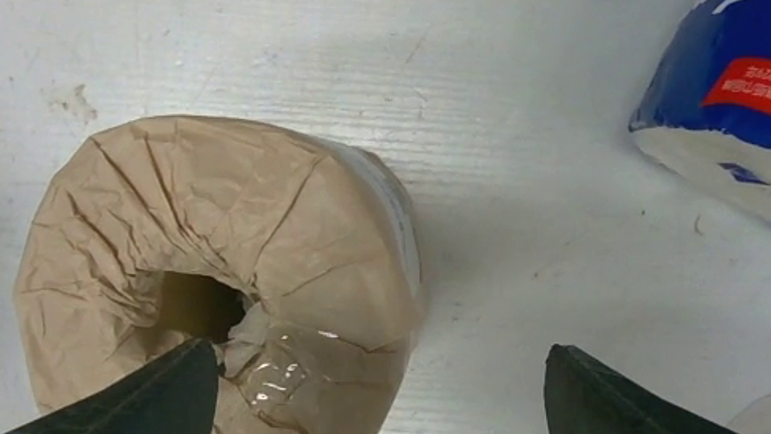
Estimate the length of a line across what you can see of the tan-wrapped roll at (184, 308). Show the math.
True size ≈ 10.1 cm
Edge pixels: (22, 263), (402, 370)
Size in the image = √((402 − 22)² + (370 − 263)²) = 395 px
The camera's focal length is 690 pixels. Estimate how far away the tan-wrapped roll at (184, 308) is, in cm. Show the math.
Distance from the camera = focal length × true size / size in the image = 690 × 10.1 / 395 = 17.6 cm
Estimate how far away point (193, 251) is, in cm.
17.2
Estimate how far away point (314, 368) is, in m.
0.170
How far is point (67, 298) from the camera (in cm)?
17.4
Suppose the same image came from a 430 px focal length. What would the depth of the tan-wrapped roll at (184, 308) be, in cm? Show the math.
Distance from the camera = focal length × true size / size in the image = 430 × 10.1 / 395 = 11.0 cm
